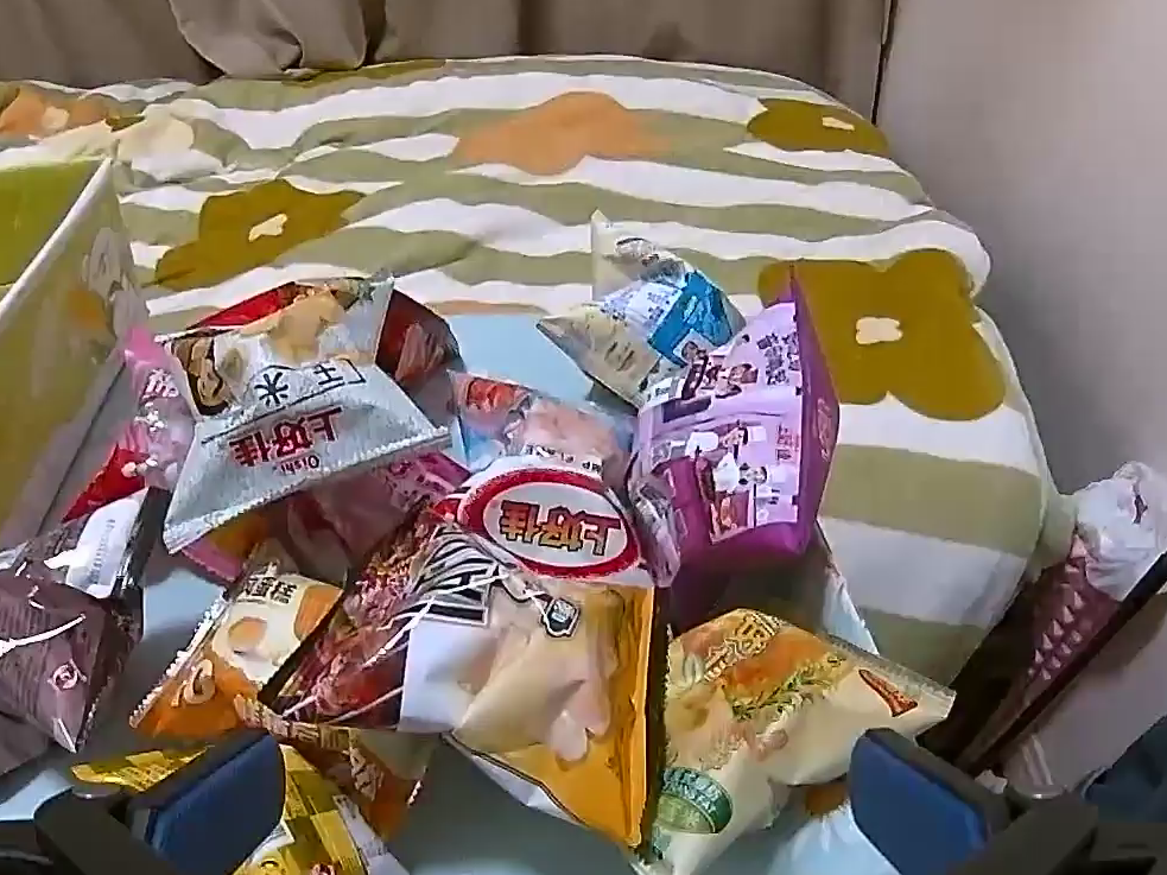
The width of the purple bag is 0.082 m.
